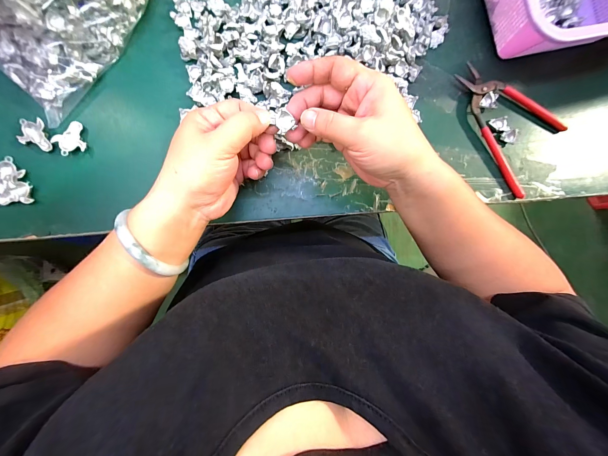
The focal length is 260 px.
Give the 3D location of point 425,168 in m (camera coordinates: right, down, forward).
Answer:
(0.094, -0.046, 0.200)

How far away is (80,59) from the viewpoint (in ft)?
0.862

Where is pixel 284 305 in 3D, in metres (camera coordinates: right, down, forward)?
(-0.013, 0.053, 0.175)

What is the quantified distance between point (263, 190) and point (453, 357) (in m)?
0.223

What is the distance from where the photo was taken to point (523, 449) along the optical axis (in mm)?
122

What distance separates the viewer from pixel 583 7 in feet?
1.048

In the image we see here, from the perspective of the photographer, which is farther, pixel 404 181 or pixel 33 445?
pixel 404 181

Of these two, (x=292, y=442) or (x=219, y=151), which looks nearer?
(x=292, y=442)

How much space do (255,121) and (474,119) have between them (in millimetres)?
267

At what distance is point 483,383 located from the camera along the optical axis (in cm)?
14.5

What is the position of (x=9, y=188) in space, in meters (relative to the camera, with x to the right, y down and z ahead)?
(-0.290, -0.039, 0.256)

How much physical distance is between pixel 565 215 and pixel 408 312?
1.361 meters

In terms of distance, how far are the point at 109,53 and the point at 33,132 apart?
0.359 ft

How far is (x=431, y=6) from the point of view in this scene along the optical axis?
11.79 inches

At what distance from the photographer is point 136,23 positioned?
27.5 centimetres

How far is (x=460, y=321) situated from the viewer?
0.572 ft

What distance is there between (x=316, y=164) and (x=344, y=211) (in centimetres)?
6.1

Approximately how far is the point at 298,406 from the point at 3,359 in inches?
8.71

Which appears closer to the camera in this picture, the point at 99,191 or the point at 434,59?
the point at 99,191

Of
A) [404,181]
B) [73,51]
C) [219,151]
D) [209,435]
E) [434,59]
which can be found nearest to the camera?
[209,435]

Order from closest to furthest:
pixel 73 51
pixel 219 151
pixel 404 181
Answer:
pixel 219 151 < pixel 404 181 < pixel 73 51

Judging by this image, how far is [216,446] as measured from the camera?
120mm

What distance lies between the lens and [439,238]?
0.242m
